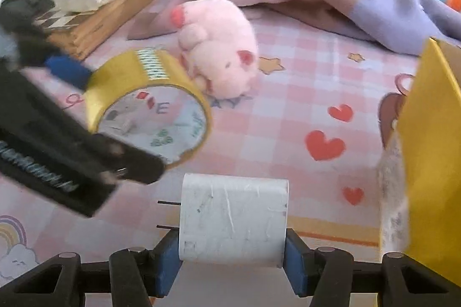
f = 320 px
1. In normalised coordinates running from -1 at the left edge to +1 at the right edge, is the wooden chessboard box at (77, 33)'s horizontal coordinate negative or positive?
negative
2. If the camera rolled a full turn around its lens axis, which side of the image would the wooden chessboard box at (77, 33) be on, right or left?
left
